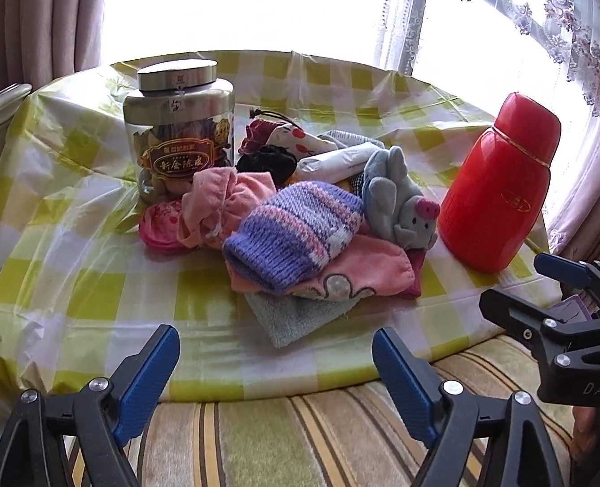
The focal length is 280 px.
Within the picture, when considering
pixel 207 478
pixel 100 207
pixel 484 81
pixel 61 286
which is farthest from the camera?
pixel 484 81

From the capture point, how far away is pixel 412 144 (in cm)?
53.6

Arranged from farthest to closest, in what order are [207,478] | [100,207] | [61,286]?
1. [100,207]
2. [61,286]
3. [207,478]

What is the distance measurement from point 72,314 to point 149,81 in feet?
0.81

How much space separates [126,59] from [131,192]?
403 mm

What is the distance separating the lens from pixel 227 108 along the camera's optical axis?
279 mm

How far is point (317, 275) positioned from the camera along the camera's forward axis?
21.5 centimetres

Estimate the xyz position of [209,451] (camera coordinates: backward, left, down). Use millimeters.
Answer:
(-117, 48, 116)

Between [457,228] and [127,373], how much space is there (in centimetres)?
36.4

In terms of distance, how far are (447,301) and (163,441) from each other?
0.959 ft

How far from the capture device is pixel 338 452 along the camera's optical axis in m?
0.13

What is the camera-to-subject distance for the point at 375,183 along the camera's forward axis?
229 millimetres

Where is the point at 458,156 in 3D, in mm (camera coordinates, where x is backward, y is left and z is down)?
(-490, -333, -180)

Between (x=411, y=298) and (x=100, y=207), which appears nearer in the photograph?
(x=411, y=298)

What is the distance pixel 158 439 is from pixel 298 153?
1.200 ft

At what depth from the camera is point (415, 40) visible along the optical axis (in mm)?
583

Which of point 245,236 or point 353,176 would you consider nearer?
point 245,236

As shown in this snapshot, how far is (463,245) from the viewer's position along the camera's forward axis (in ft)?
1.03

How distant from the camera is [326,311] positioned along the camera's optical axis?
220 mm

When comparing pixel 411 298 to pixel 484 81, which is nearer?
pixel 411 298

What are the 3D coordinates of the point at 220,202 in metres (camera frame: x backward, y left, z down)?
(-0.225, 0.067, -0.035)

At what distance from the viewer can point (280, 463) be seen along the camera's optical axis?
117mm

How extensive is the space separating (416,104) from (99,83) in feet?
2.29
